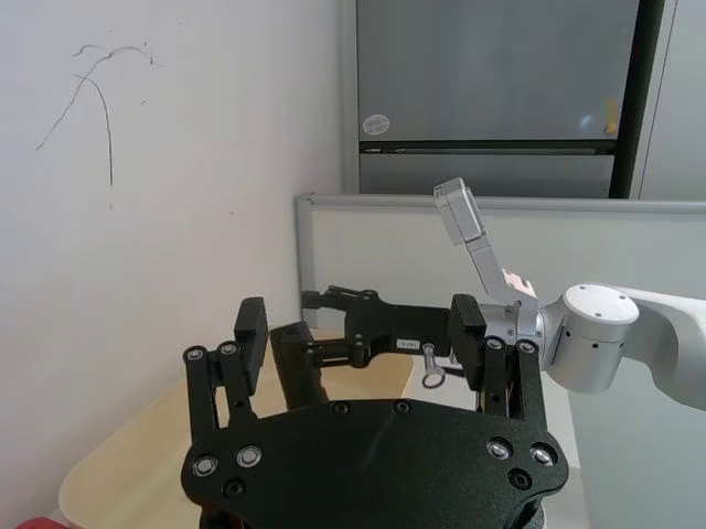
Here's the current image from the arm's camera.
Operator: Out of the spot at 132,403 and the spot at 633,213, which one is the farther away?
Robot: The spot at 633,213.
Operator: I want to know how far the spot at 633,213 is from the spot at 635,97. Report lengths in inches.
Robot: 16.4 inches.
Operator: In three-dimensional space, how far apart are the spot at 684,459 and the spot at 132,403? Report lengths in inches.
Robot: 36.7 inches.
